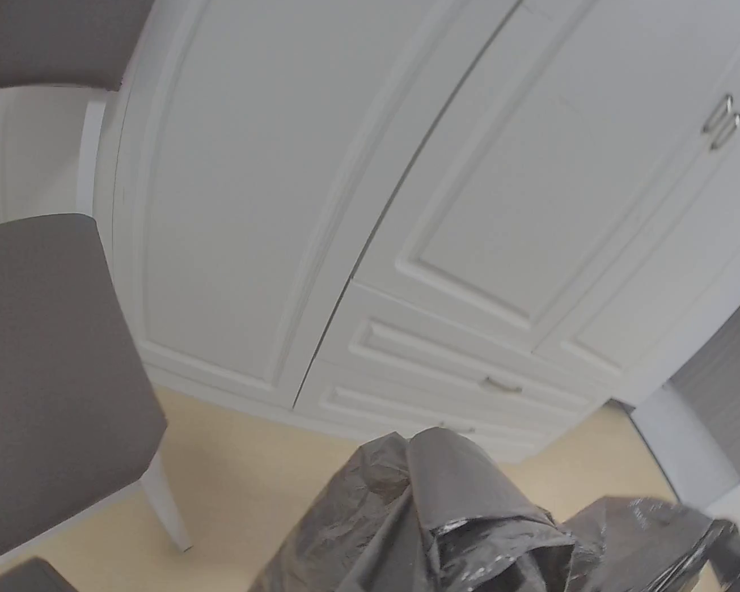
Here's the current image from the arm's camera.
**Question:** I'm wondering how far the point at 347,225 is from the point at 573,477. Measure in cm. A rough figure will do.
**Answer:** About 129 centimetres.

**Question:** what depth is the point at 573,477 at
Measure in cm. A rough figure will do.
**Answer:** About 88 centimetres.

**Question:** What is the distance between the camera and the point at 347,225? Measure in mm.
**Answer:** About 415 millimetres.

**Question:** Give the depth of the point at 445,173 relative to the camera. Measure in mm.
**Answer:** About 371 millimetres.

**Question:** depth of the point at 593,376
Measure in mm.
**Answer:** About 584 millimetres.

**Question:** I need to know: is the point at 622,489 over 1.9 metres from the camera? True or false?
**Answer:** False.

